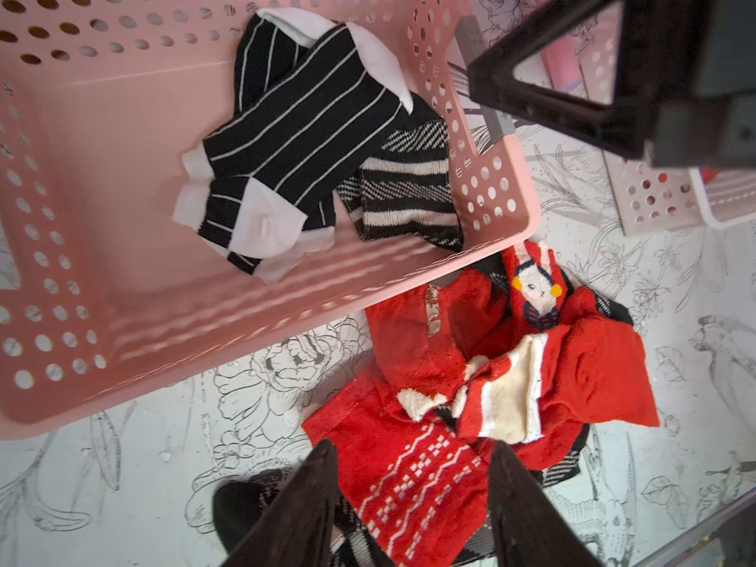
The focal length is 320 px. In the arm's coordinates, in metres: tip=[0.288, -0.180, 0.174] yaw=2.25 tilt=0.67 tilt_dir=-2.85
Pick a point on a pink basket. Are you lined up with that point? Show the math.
Pink basket: at (104, 79)
Spot straight below the gripper: (357, 382)
Gap right in the picture ≈ -0.176 m
Gap up in the picture ≈ 0.196 m
Picture right, in the arm's axes = (cos(yaw), sin(yaw)) = (cos(2.25), sin(2.25)) = (-0.628, 0.778)
Picture up, in the arm's axes = (-sin(yaw), cos(yaw)) = (-0.778, -0.628)
Move = gap right × picture right + gap up × picture up = -0.176 × (-0.628, 0.778) + 0.196 × (-0.778, -0.628) = (-0.042, -0.260) m
Target = tip + move = (0.288, -0.180) + (-0.042, -0.260) = (0.246, -0.440) m
Length of the move = √((-0.042)² + (-0.260)²) = 0.263 m
Lined up (within 0.02 m)? 0.263 ≥ 0.02, so no
